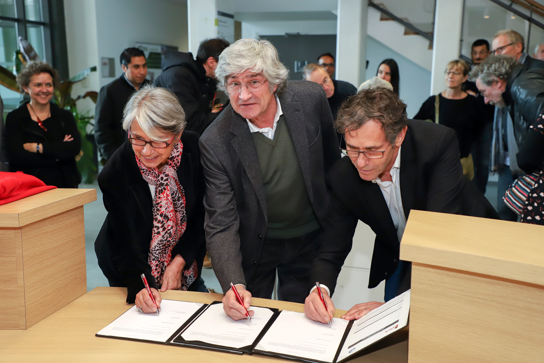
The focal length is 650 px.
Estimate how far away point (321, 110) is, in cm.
256.5
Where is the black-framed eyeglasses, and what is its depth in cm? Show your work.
Location: (364, 153)
Endpoints: (341, 152), (383, 153)
Apparent size = √((383 − 341)² + (153 − 152)²) = 42 px
True size ≈ 13.2 cm
Depth = focal length × true size ÷ apparent size = 650 × 13.2 ÷ 42 = 204.3 cm
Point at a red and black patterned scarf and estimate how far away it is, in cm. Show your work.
Location: (167, 216)
Endpoints: (175, 143), (180, 289)
Apparent size = √((180 − 175)² + (289 − 143)²) = 146 px
True size ≈ 53.9 cm
Depth = focal length × true size ÷ apparent size = 650 × 53.9 ÷ 146 = 240.0 cm
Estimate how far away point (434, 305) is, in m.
1.689
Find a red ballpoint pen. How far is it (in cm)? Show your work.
Location: (322, 300)
Endpoints: (316, 282), (331, 327)
Apparent size = √((331 − 316)² + (327 − 282)²) = 47 px
True size ≈ 14.8 cm
Depth = focal length × true size ÷ apparent size = 650 × 14.8 ÷ 47 = 204.7 cm
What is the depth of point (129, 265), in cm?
230.1
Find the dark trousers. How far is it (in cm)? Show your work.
Location: (285, 267)
Endpoints: (261, 297), (319, 228)
Apparent size = √((319 − 261)² + (297 − 228)²) = 90 px
True size ≈ 35.4 cm
Depth = focal length × true size ÷ apparent size = 650 × 35.4 ÷ 90 = 255.7 cm
